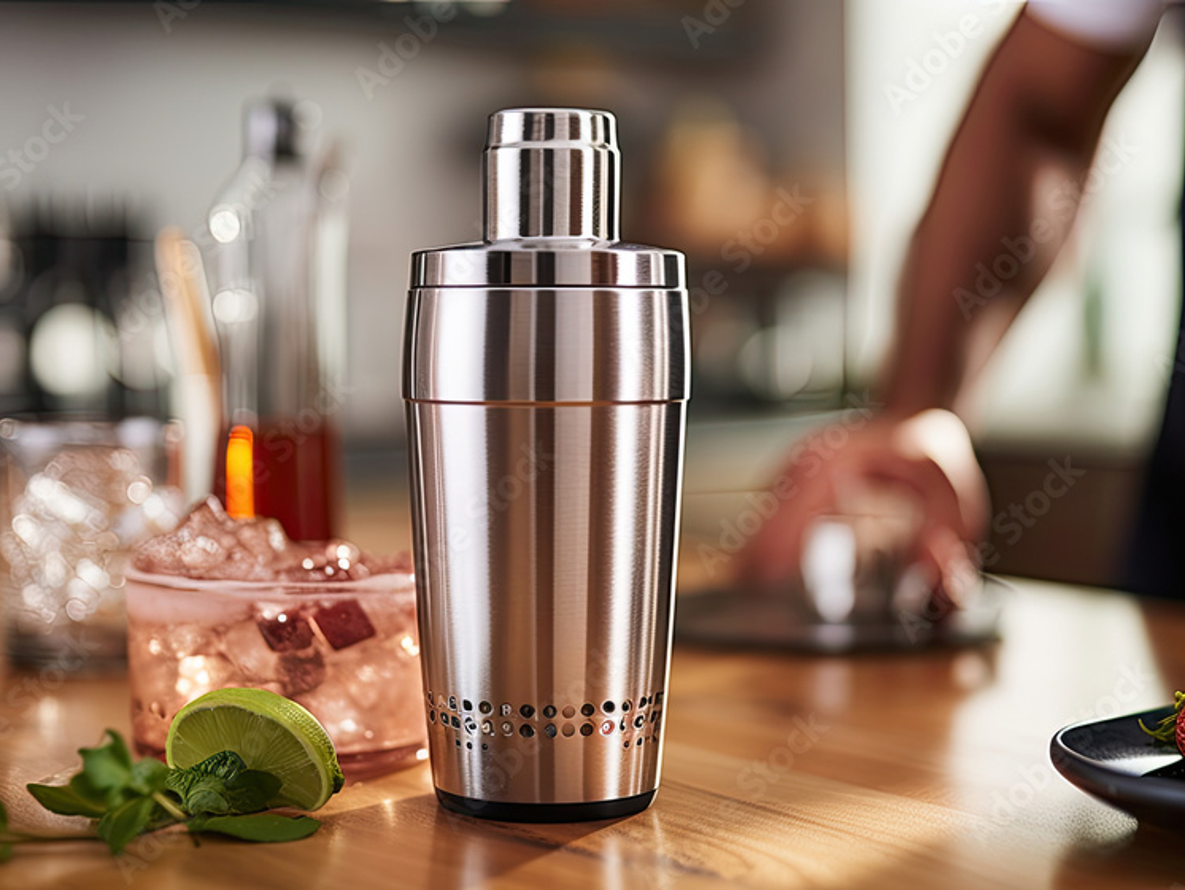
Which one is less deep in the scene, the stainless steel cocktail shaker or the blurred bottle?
The stainless steel cocktail shaker
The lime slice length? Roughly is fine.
Approximately 2 inches
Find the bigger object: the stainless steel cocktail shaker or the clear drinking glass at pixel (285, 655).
The stainless steel cocktail shaker
